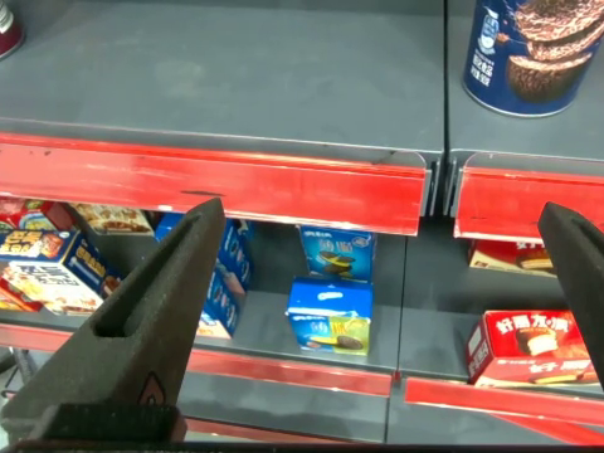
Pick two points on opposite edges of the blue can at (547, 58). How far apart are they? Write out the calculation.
Actual size ≈ 6.1 cm
Edges: (467, 58), (592, 58)
Size in pixels = 592 - 467 = 125 px
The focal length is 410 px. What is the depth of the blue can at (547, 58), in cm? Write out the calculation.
Distance from the camera = focal length × actual size / size in pixels = 410 × 6.1 / 125 = 20.0 cm
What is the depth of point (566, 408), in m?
0.512
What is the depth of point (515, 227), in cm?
22.7
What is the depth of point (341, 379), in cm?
54.8
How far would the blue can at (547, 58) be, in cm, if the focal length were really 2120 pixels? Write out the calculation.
Distance from the camera = focal length × actual size / size in pixels = 2120 × 6.1 / 125 = 103.5 cm
